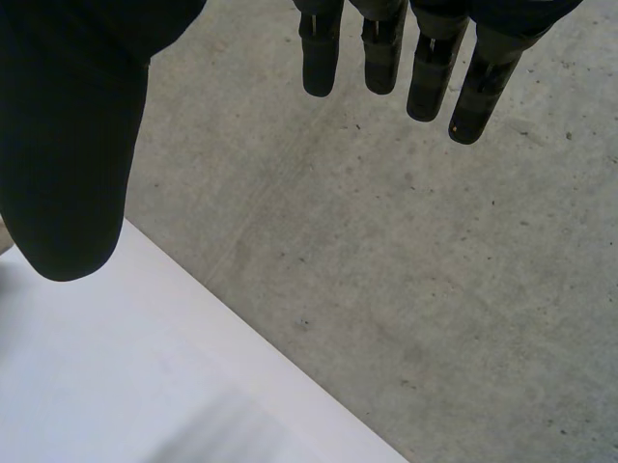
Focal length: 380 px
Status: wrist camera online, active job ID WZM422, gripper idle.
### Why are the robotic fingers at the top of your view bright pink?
They aren't pink; the fingers are black.

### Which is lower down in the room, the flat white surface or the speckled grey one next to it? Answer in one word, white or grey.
Grey

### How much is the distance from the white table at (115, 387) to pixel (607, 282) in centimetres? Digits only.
70.7

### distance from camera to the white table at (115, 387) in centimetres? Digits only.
42.0

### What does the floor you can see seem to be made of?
The floor seems to be made of concrete.

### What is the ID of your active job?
The active job ID is WZM422.

